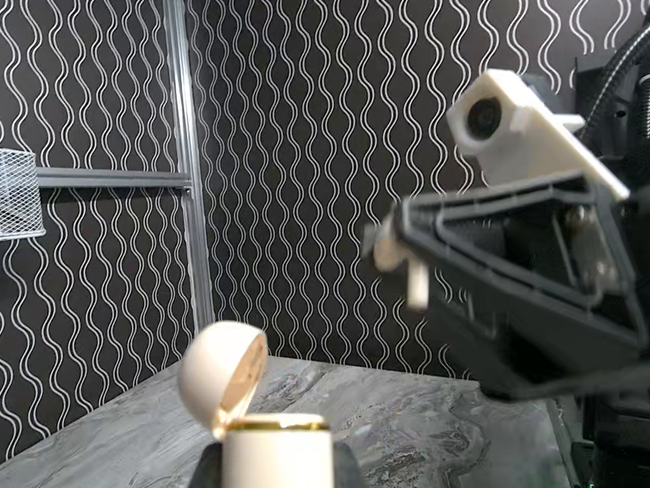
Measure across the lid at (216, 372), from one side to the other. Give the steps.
Actual span ~ 2.0 cm
Edges: (183, 356), (254, 392)
Apparent span = sqrt((254 - 183)**2 + (392 - 356)**2) = 80 px
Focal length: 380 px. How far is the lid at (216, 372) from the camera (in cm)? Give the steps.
Depth = focal length * actual span / apparent span = 380 * 2.0 / 80 = 9.5 cm
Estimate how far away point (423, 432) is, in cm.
54.1
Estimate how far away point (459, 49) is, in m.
0.65
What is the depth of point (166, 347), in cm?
89.7
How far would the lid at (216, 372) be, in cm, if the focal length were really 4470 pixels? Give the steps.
Depth = focal length * actual span / apparent span = 4470 * 2.0 / 80 = 111.8 cm
